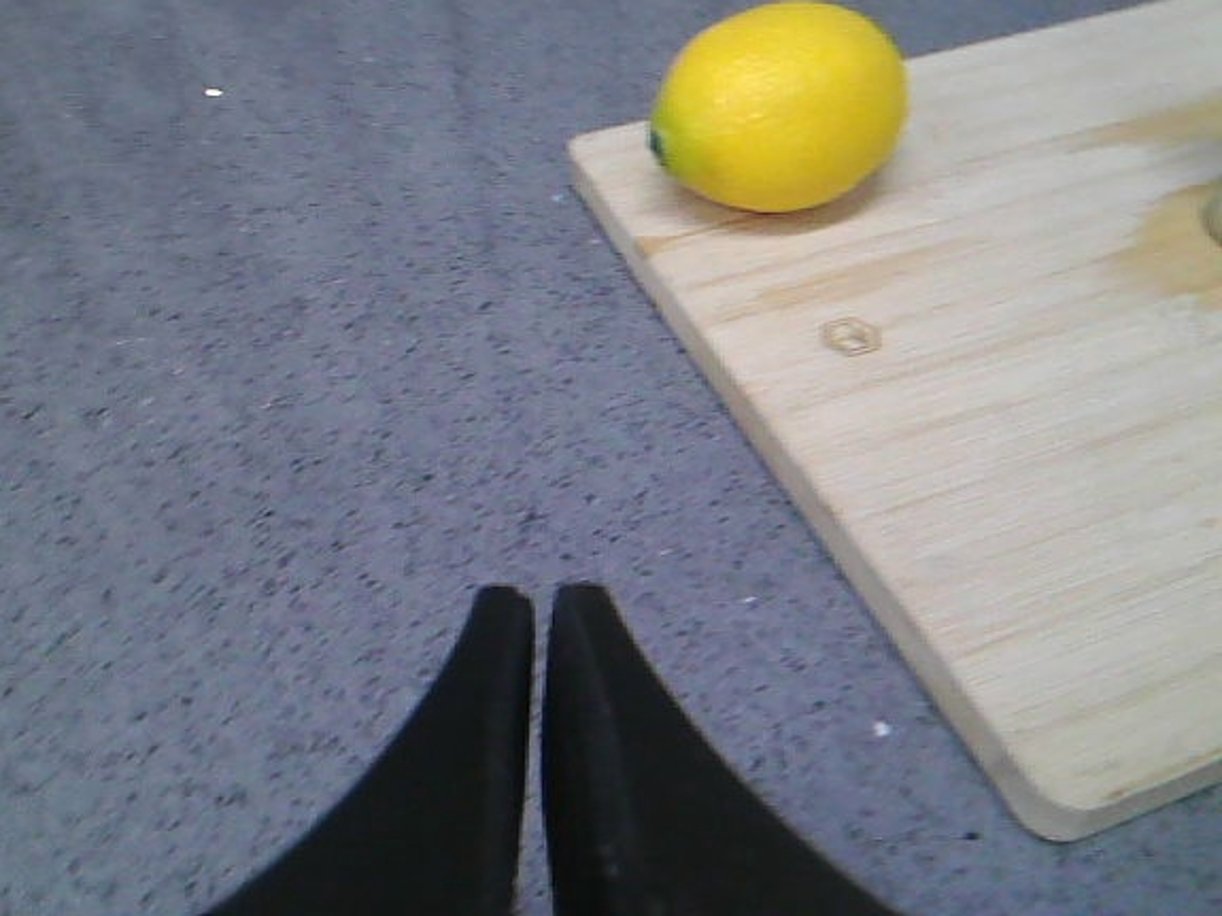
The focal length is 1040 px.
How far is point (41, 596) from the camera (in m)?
0.28
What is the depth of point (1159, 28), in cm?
45.6
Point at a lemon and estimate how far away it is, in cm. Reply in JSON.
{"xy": [781, 107], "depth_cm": 31.1}
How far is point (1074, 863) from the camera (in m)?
0.21
